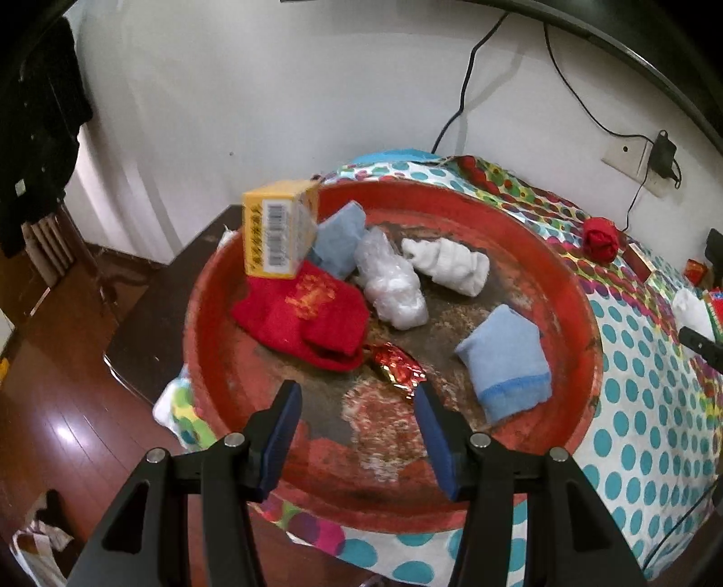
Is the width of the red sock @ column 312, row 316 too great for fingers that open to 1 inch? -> yes
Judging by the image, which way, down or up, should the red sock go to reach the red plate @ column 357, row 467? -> down
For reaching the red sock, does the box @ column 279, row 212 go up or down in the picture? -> down
